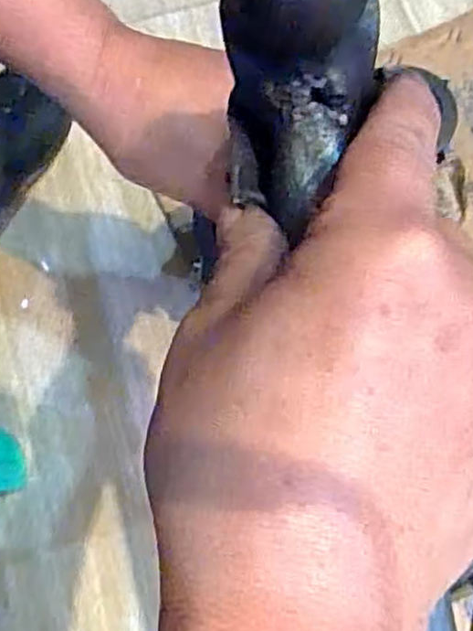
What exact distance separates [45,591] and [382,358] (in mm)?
588

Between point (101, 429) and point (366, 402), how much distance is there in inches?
22.15

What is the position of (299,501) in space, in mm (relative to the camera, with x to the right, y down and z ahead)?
(11, 33, 134)

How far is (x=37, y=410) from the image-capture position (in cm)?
68.2

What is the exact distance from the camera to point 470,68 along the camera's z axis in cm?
75.0

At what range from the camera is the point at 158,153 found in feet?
1.096

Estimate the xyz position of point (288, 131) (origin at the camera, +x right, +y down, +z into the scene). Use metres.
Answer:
(0.014, -0.050, 0.195)

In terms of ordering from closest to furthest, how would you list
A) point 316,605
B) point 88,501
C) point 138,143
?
point 316,605 < point 138,143 < point 88,501

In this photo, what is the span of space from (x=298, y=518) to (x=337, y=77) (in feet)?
0.380

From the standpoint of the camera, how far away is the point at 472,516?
0.516ft

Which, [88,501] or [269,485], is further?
[88,501]

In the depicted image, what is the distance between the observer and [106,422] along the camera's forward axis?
0.673m

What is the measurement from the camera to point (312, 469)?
0.134 m

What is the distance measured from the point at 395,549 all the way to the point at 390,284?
0.050 metres

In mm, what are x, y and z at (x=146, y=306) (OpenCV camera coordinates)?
(-83, -9, 698)

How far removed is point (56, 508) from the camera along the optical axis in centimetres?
66.2

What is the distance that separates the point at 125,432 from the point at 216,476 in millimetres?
544

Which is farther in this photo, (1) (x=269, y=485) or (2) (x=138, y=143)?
(2) (x=138, y=143)

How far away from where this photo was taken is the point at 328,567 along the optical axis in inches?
5.19

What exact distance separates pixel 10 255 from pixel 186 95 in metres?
0.454

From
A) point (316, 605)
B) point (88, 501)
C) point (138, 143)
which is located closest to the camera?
point (316, 605)

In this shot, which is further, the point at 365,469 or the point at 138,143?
the point at 138,143

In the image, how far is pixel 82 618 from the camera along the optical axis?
637mm
